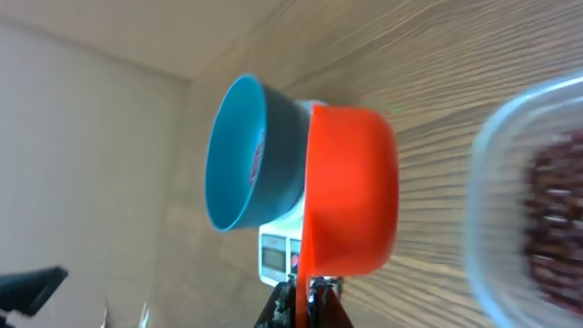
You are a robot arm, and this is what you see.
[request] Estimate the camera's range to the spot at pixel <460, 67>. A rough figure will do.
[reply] 28 centimetres
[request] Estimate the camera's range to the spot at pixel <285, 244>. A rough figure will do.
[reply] 42 centimetres
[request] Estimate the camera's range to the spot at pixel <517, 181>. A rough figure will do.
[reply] 18 centimetres
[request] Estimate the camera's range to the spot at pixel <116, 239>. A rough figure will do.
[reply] 107 centimetres
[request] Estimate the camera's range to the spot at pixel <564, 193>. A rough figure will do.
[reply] 16 centimetres
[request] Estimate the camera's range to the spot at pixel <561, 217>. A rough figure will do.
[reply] 16 centimetres
